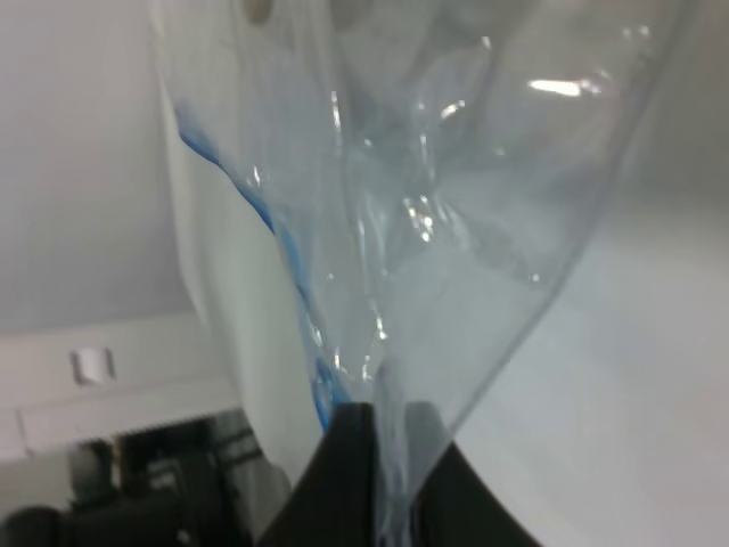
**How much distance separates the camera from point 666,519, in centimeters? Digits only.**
16.0

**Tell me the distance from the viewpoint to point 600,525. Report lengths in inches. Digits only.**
7.2

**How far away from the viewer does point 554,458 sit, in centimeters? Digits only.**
20.0

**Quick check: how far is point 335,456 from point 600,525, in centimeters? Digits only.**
11.8

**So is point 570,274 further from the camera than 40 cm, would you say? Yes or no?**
No

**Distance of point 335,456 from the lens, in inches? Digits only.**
3.8

